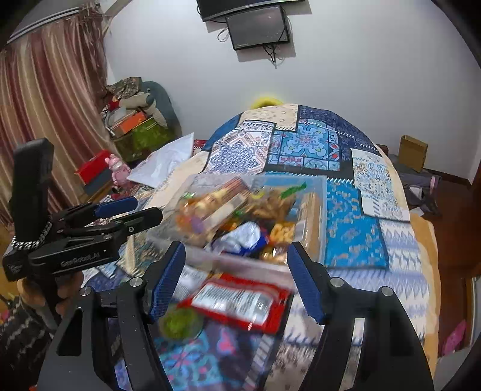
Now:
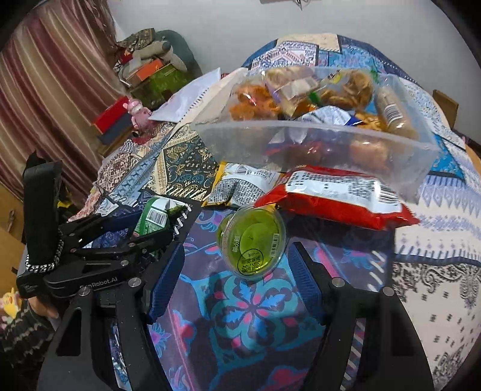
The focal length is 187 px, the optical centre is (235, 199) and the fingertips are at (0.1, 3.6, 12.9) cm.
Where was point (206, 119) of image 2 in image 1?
[160, 228]
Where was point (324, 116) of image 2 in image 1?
[238, 237]
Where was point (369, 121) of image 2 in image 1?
[284, 232]
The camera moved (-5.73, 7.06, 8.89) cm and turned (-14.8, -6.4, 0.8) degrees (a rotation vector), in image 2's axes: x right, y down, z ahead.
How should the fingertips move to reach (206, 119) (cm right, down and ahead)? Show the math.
In image 1: (160, 228)
Lens distortion: too large to triangulate
Depth: about 21.0 cm
Right of the camera: about -3.4 cm
Down from the camera: about -9.7 cm
Offset = (right, down, depth) - fingertips = (-3.4, -9.7, 21.0) - (0.1, 3.6, 12.9) = (-3.5, -13.3, 8.1) cm
Between the fingers? no
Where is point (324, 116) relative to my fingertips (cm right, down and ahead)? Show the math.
In image 1: (238, 237)
Lens distortion: too large to triangulate
Depth: about 15.9 cm
Right of the camera: about 9.0 cm
Down from the camera: about -8.4 cm
Offset = (right, down, depth) - fingertips = (9.0, -8.4, 15.9) - (0.1, 3.6, 12.9) = (8.9, -12.0, 3.0) cm
Between the fingers? no
